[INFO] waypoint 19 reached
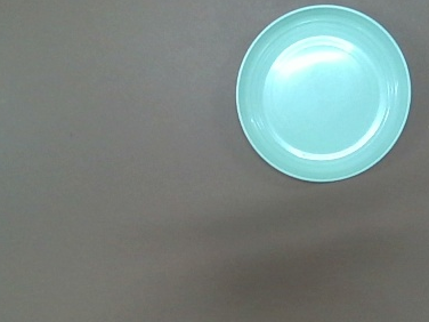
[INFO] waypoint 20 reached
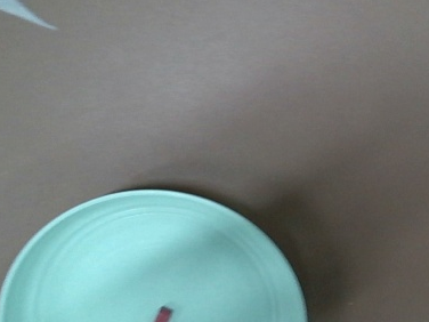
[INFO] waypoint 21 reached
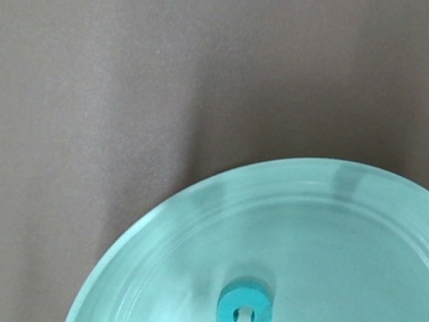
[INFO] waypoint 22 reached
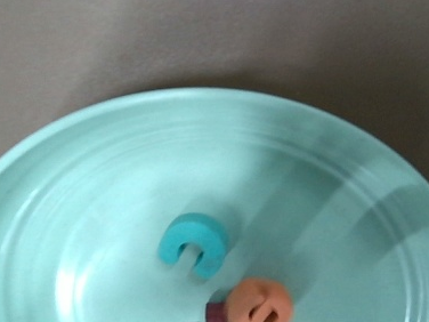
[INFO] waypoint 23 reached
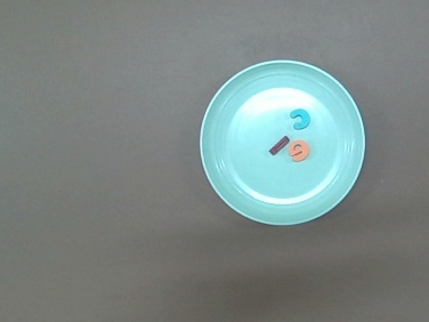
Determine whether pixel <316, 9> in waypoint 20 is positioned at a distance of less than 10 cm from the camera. No
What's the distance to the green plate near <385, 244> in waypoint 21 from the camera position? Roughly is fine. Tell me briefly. I'd estimate 18 cm.
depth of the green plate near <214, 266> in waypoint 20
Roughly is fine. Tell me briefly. I'd estimate 30 cm.
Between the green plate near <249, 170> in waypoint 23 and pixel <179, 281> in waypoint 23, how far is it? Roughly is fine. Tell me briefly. Straight line: 17 cm.
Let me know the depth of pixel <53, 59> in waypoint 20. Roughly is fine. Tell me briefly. The depth is 29 cm.
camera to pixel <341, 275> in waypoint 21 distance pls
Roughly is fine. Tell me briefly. I'd say 19 cm.
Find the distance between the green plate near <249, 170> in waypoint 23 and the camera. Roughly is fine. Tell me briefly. 55 cm from the camera.
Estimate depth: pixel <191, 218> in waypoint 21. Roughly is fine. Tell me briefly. Approximately 18 cm.
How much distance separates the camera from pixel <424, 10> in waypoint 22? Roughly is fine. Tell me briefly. It's roughly 14 cm from the lens.
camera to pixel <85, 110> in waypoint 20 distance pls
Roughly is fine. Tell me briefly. Maybe 30 cm.
